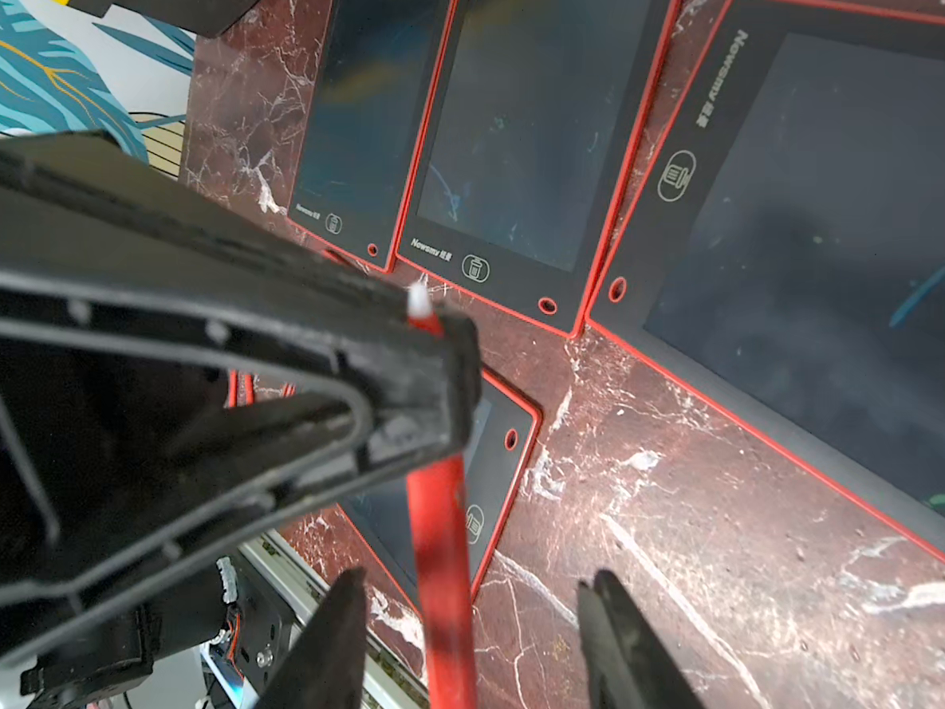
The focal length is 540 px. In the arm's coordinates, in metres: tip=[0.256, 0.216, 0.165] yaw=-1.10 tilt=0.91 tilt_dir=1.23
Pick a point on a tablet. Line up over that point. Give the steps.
Tablet: pixel (933, 256)
Spot straight below the gripper: (474, 597)
Gap right in the image ≈ 0.066 m
Gap up in the image ≈ 0.073 m
Image right, in the arm's axes = (cos(yaw), sin(yaw)) = (cos(-1.10), sin(-1.10)) = (0.454, -0.891)
Image up, in the arm's axes = (-sin(yaw), cos(yaw)) = (0.891, 0.454)
Move = gap right · image right + gap up · image up = 0.066 · (0.454, -0.891) + 0.073 · (0.891, 0.454) = (0.095, -0.026) m
Goal = tip + move = (0.256, 0.216) + (0.095, -0.026) = (0.351, 0.190) m
Distance to move = √(0.095² + (-0.026)²) = 0.098 m
Lined up to begin with (within 0.02 m)? 0.098 ≥ 0.02, so no
